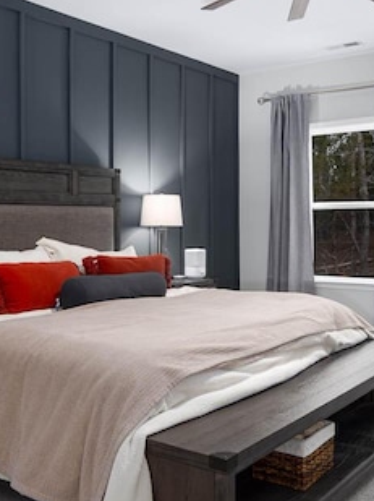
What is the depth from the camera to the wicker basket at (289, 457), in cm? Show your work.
Edges: (254, 478), (334, 424)
Physical size across the view ≈ 37.2 cm
Size in the image = √((334 − 254)² + (478 − 424)²) = 97 px
Focal length ≈ 630 px
Depth = focal length × physical size / size in the image = 630 × 37.2 / 97 = 241.6 cm
